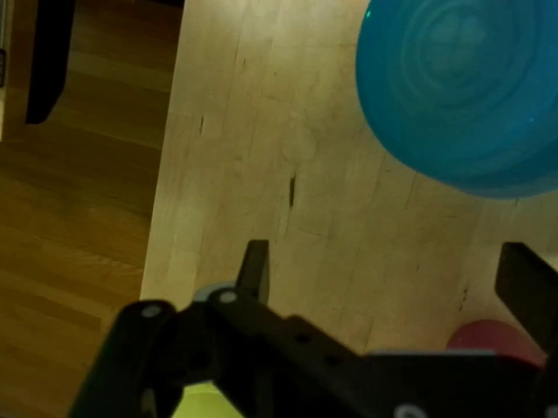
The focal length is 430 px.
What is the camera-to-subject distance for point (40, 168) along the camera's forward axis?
1445mm

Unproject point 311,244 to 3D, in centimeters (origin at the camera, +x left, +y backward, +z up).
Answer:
(-2.3, -30.7, -2.5)

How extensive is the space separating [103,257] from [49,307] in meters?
0.308

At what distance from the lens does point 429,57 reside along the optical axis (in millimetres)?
155

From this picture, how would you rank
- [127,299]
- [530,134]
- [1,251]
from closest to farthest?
1. [530,134]
2. [127,299]
3. [1,251]

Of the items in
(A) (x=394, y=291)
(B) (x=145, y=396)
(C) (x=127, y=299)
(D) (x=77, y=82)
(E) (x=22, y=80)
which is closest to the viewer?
(B) (x=145, y=396)

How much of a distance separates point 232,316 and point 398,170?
0.203 meters

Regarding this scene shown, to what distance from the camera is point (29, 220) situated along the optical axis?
1498 millimetres

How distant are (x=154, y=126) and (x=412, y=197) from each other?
114.7 cm

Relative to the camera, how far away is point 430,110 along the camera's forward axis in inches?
6.20

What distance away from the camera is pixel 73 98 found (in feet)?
4.465

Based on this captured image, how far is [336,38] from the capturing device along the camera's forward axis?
27.6 cm

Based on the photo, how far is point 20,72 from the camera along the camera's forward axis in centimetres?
45.3

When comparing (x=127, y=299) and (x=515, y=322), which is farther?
(x=127, y=299)

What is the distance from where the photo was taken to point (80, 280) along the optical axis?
1.487 m

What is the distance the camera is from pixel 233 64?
0.975 ft

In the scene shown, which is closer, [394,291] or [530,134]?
[530,134]

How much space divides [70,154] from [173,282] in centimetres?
123.1

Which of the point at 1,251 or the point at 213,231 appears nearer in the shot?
the point at 213,231

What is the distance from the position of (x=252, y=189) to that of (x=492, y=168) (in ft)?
0.613

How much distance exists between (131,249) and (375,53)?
1351 mm

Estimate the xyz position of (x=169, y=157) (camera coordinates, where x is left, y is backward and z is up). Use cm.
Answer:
(8.1, -32.2, 3.8)

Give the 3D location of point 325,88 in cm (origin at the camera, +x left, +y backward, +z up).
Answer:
(-3.1, -28.4, 8.1)
